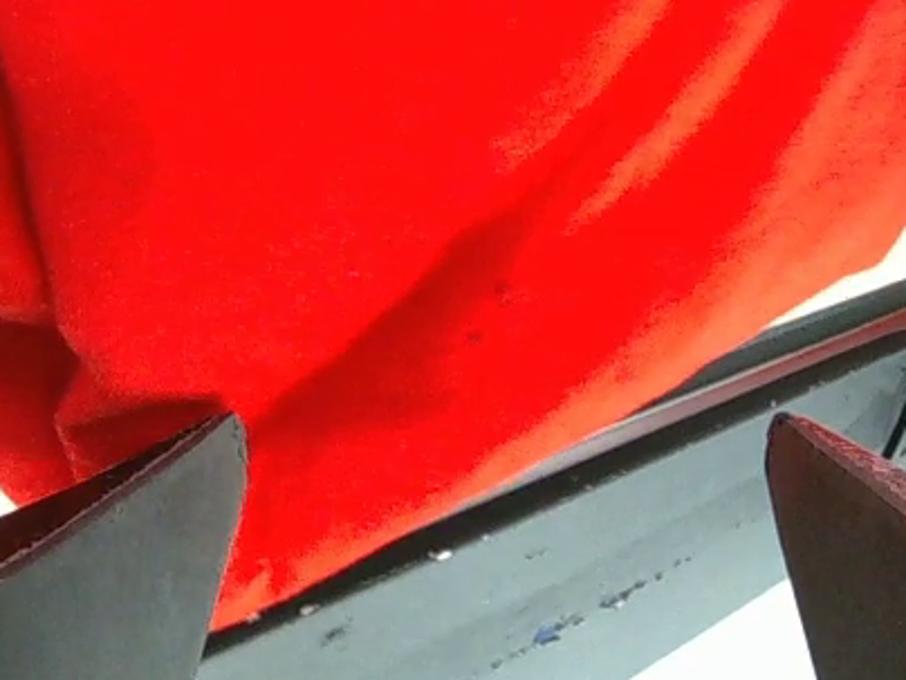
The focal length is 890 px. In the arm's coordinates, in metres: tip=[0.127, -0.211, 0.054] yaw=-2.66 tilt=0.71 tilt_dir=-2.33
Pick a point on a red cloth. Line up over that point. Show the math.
Red cloth: at (389, 120)
Where the gripper would land: (436, 379)
Gap right in the picture: about -0.002 m
Gap up in the picture: about 0.048 m
Picture right, in the arm's axes = (cos(yaw), sin(yaw)) = (cos(-2.66), sin(-2.66)) = (-0.886, -0.463)
Picture up, in the arm's axes = (-sin(yaw), cos(yaw)) = (0.463, -0.886)
Move = gap right * picture right + gap up * picture up = -0.002 * (-0.886, -0.463) + 0.048 * (0.463, -0.886) = (0.024, -0.042) m
Goal = tip + move = (0.127, -0.211) + (0.024, -0.042) = (0.151, -0.253) m
Length of the move = sqrt(0.024^2 + (-0.042)^2) = 0.048 m
Already lined up (within 0.02 m)? 0.048 >= 0.02, so no
